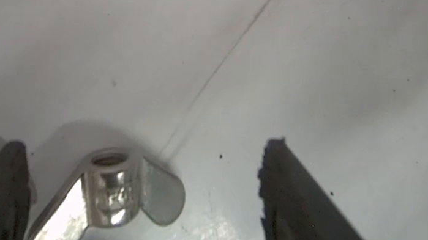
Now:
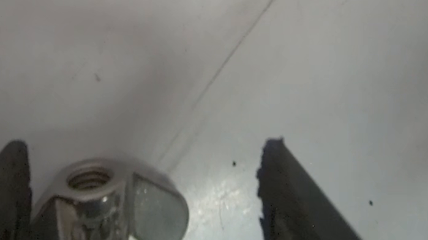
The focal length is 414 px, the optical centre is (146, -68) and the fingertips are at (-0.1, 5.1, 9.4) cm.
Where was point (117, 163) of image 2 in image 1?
[130, 149]
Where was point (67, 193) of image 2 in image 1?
[92, 168]
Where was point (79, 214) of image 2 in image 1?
[104, 183]
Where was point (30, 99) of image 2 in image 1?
[61, 98]
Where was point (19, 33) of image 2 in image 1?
[54, 46]
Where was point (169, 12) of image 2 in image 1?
[170, 32]
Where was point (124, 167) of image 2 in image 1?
[136, 152]
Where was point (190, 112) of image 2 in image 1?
[186, 112]
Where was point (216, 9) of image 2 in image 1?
[207, 30]
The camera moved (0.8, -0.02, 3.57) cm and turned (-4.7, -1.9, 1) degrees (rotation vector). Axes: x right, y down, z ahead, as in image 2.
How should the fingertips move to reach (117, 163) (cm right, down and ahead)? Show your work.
Same point in image 1: (130, 149)
Lens distortion: small
Corrected for the turn = (130, 149) rotated by (4.7, 1.9, -1) degrees = (147, 107)
Parallax in y = 107 - 163 = -56 px
Pixels from centre = 107 - (-68) = 175 px
Depth = (focal length * move down - pixels from centre * move ahead) / parallax = (414 * (-0.02) - 175 * 3.57) / (-56) = (-8.28 - 624.75) / (-56) = -633.03 / (-56) = 11.3 cm
Right of the camera ≈ -0.8 cm
Down from the camera ≈ 5.9 cm
Offset = (right, down, depth) - fingertips = (-0.8, 5.9, 11.3) - (-0.1, 5.1, 9.4) = (-0.7, 0.8, 1.9) cm
Would closing now pinch that exact spot? maybe
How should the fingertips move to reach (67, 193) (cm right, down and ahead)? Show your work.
Same point in image 1: (92, 168)
Lens distortion: small
Corrected for the turn = (92, 168) rotated by (4.7, 1.9, -1) degrees = (112, 125)
Parallax in y = 125 - 193 = -68 px
Pixels from centre = 125 - (-68) = 193 px
Depth = (focal length * move down - pixels from centre * move ahead) / parallax = (414 * (-0.02) - 193 * 3.57) / (-68) = (-8.28 - 689.01) / (-68) = -697.29 / (-68) = 10.3 cm
Right of the camera ≈ -2.0 cm
Down from the camera ≈ 6.2 cm
Offset = (right, down, depth) - fingertips = (-2.0, 6.2, 10.3) - (-0.1, 5.1, 9.4) = (-1.9, 1.1, 0.9) cm
Would closing now pinch that exact spot? maybe
